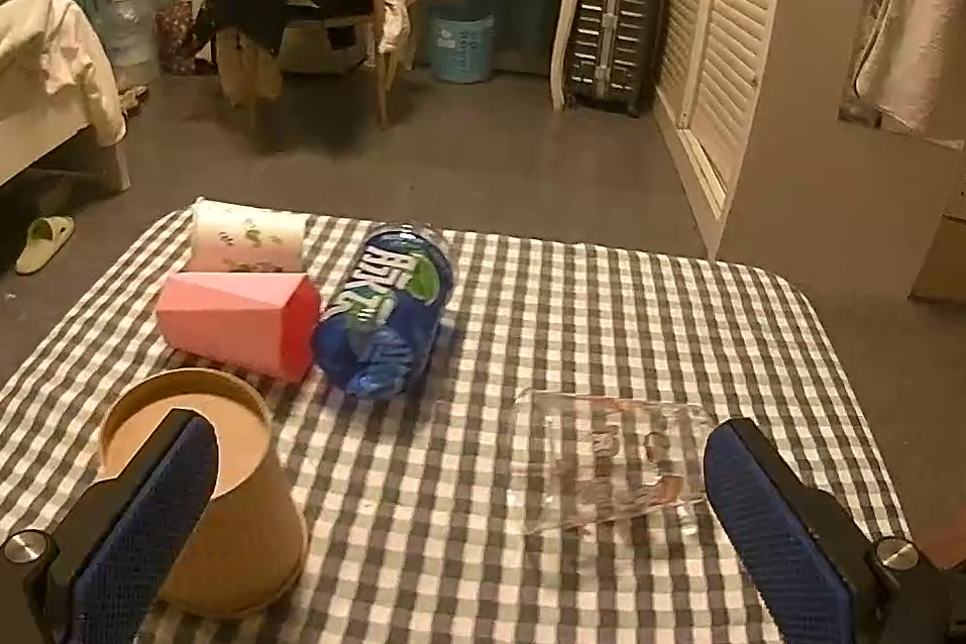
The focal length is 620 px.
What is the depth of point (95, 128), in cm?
151.1
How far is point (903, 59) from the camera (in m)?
1.054
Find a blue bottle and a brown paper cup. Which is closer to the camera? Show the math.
Blue bottle: at (376, 332), depth ≈ 33.3 cm
Brown paper cup: at (241, 560), depth ≈ 22.3 cm
Compare the depths: 22.3 < 33.3
Closer: brown paper cup
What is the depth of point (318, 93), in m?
2.439
